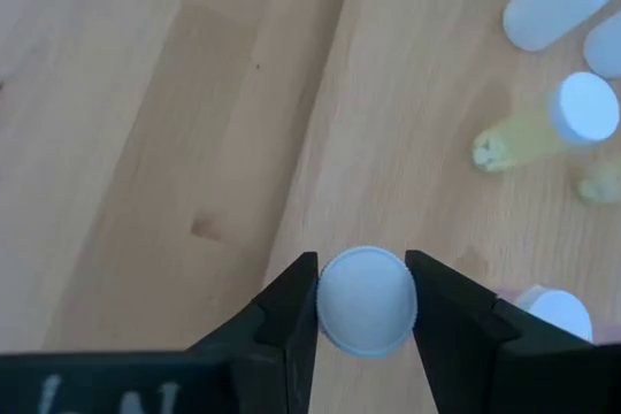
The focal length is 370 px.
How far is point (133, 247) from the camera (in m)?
0.19
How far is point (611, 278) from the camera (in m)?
0.20
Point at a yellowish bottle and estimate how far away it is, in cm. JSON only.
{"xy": [569, 121], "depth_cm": 13.3}
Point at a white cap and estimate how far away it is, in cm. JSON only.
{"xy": [366, 298], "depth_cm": 9.4}
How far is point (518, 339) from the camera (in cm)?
6.0
